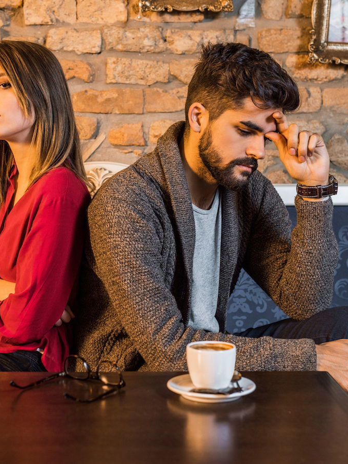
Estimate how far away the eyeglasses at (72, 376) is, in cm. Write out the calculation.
Opposite edges: (10, 381), (125, 384)
Real size ≈ 19.3 cm
Size in the image = √((125 − 10)² + (384 − 381)²) = 115 px
Focal length ≈ 670 px
Distance = focal length × real size ÷ size in the image = 670 × 19.3 ÷ 115 = 112.4 cm
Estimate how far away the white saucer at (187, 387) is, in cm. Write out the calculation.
Opposite edges: (166, 385), (254, 390)
Real size ≈ 13.7 cm
Size in the image = √((254 − 166)² + (390 − 385)²) = 88 px
Distance = focal length × real size ÷ size in the image = 670 × 13.7 ÷ 88 = 104.3 cm
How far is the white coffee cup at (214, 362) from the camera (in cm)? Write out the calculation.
Opposite edges: (186, 363), (235, 363)
Real size ≈ 7.5 cm
Size in the image = 235 − 186 = 49 px
Distance = focal length × real size ÷ size in the image = 670 × 7.5 ÷ 49 = 102.6 cm
